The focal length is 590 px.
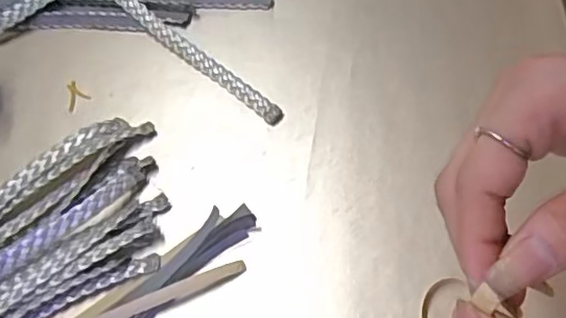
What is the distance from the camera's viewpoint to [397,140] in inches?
15.62

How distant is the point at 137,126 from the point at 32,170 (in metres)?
0.071

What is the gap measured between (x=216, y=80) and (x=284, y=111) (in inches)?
2.36

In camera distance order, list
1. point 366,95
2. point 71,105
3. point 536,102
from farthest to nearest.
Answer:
point 71,105 → point 366,95 → point 536,102

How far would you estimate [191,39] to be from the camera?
18.16 inches

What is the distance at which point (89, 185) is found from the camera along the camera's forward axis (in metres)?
0.421

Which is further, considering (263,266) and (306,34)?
(306,34)

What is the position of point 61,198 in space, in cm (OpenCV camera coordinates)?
(-14.3, 2.6, 42.1)

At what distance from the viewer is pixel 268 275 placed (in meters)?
0.376

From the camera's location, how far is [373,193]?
0.382m

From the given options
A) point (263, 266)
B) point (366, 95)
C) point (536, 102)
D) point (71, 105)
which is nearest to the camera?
point (536, 102)

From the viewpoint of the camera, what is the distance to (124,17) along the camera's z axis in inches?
19.10

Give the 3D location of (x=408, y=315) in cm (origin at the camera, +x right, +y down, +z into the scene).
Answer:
(7.5, 9.3, 34.4)

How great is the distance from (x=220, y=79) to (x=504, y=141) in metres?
0.296

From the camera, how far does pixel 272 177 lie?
0.406m

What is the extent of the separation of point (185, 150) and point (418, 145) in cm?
16.2

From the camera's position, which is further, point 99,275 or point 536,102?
point 99,275

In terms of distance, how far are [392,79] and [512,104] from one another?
243 mm

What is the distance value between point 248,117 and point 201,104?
0.038 metres

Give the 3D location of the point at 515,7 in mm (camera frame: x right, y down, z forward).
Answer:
(174, -114, 421)

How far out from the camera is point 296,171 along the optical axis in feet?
1.327

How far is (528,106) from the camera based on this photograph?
176 millimetres

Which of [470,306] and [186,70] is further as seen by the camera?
[186,70]
